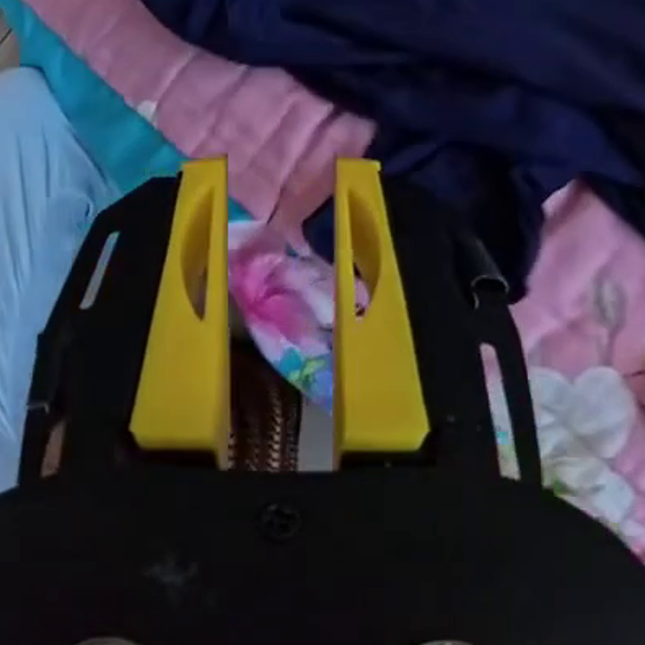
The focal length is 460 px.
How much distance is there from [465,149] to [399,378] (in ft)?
0.69

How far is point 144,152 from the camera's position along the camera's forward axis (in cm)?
33.7

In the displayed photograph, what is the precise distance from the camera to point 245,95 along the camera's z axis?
0.29 meters

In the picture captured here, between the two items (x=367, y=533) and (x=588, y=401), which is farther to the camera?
(x=588, y=401)

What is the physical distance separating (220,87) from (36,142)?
23.0 cm

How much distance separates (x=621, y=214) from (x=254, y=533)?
266mm

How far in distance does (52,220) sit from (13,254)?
5.8 centimetres

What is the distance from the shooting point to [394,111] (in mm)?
249

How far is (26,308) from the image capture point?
0.38 metres

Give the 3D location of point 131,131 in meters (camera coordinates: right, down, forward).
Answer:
(-0.164, -0.154, 0.341)

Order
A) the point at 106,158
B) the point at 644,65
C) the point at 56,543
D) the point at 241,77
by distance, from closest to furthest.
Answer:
the point at 56,543 < the point at 644,65 < the point at 241,77 < the point at 106,158

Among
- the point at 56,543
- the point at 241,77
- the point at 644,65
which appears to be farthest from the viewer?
the point at 241,77

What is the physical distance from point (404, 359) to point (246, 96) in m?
0.28

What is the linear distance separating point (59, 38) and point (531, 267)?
0.49m

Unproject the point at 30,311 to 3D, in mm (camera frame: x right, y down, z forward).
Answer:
(-268, 7, 379)

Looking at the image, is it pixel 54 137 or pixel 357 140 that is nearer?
pixel 357 140

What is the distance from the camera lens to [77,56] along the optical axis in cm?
35.8

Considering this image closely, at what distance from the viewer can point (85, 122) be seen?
37.6cm

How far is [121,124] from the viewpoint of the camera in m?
0.35

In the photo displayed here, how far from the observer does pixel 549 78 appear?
21.6 cm

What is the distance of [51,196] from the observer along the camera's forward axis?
0.40 metres

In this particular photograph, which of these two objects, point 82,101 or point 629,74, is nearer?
point 629,74

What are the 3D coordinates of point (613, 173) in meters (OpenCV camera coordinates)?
(0.167, -0.071, 0.222)
